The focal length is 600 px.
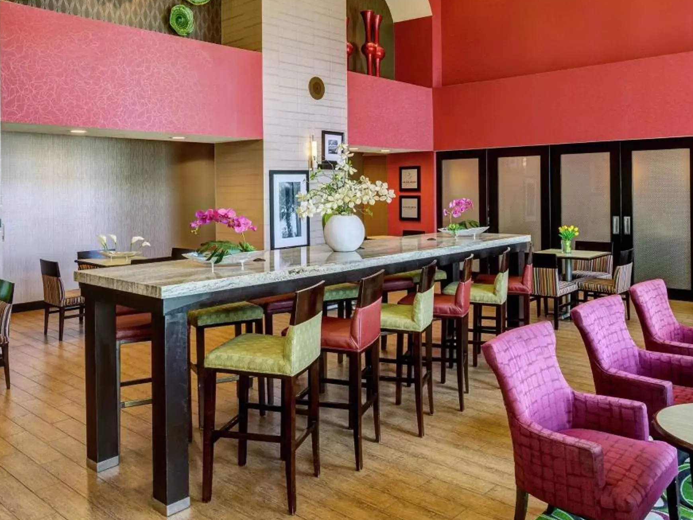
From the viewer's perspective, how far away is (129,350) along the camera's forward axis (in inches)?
242

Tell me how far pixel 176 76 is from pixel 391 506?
5.34 meters

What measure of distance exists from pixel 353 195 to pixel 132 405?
190cm

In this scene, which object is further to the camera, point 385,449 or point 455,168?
point 455,168

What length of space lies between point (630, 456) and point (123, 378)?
13.1 ft

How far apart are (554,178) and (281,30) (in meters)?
4.67

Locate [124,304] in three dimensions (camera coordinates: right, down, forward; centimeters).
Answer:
(-110, 21, 306)

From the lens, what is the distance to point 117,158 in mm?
8566

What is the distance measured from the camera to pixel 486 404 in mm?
4434

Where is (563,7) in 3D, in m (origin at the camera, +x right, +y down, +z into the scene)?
(3.39, -3.94, 9.04)

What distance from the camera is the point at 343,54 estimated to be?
27.8ft

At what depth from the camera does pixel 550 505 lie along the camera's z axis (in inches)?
106

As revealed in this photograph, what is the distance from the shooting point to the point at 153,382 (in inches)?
117

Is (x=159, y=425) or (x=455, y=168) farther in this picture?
(x=455, y=168)

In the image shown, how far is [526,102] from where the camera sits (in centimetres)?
915

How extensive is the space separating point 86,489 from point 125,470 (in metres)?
0.24

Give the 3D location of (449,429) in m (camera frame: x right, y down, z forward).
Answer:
(0.66, 1.07, 3.97)

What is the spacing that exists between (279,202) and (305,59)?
1.99m

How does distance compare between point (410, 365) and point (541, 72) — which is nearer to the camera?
point (410, 365)

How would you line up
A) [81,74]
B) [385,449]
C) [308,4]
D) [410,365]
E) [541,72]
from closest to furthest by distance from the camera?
1. [385,449]
2. [410,365]
3. [81,74]
4. [308,4]
5. [541,72]

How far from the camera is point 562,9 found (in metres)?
9.05

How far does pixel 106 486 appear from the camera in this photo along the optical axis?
3251 mm

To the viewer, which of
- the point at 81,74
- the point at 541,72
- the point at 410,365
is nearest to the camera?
the point at 410,365
